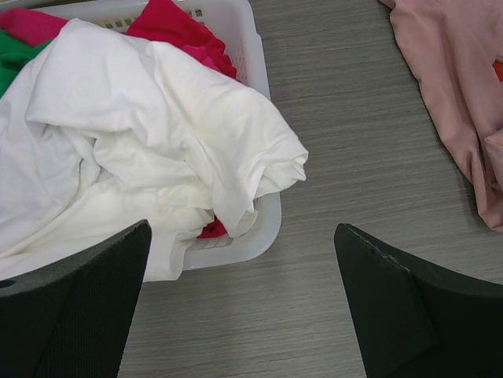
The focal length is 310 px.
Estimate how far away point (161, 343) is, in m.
0.325
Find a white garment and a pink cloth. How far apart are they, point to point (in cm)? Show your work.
White garment: pixel (122, 133), depth ≈ 22.8 cm
Pink cloth: pixel (449, 39), depth ≈ 37.0 cm
Offset in the image plane ≈ 36.4 cm
Depth offset = 37.0 - 22.8 = 14.2 cm
Distance = sqrt(offset in the image plane^2 + depth offset^2) = sqrt(36.4^2 + 14.2^2) = 39.1 cm
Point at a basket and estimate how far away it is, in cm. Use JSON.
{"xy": [228, 17], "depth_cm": 30.6}
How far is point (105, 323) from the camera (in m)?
0.102
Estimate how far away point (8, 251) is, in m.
0.242
